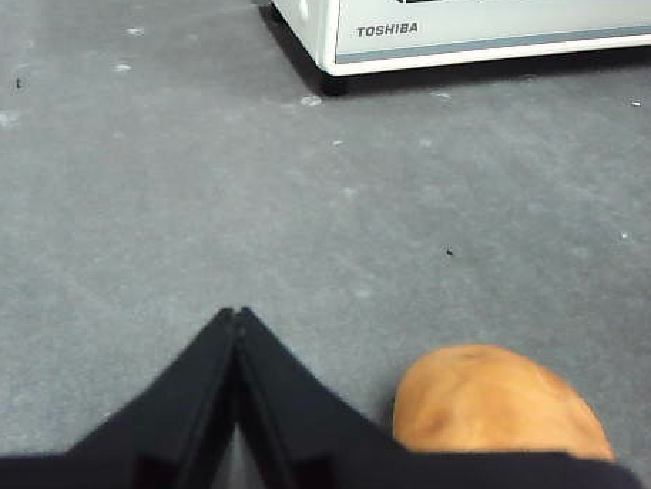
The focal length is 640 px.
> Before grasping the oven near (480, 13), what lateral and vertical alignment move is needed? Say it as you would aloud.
one hundred fifty-eight millimetres right, thirty-six millimetres up
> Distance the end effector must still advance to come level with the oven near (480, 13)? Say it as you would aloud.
three hundred thirty millimetres
